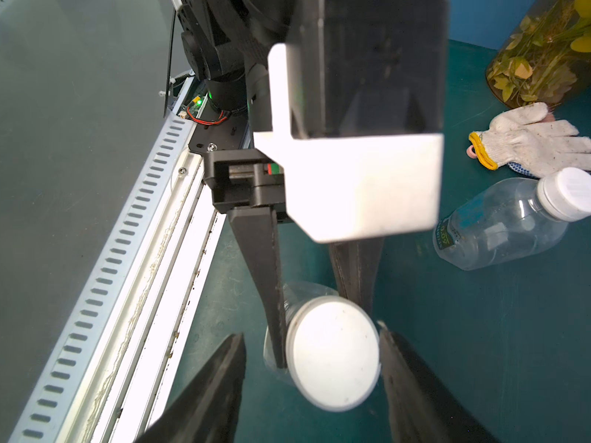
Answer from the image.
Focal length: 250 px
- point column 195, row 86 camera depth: 40.6 cm.
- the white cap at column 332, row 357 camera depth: 10.6 cm.
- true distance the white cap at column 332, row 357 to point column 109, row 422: 28.7 cm.
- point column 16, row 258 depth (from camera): 31.1 cm.
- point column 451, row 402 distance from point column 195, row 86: 47.0 cm.
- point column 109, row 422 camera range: 26.6 cm.
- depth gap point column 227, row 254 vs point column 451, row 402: 26.1 cm.
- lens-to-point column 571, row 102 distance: 44.5 cm.
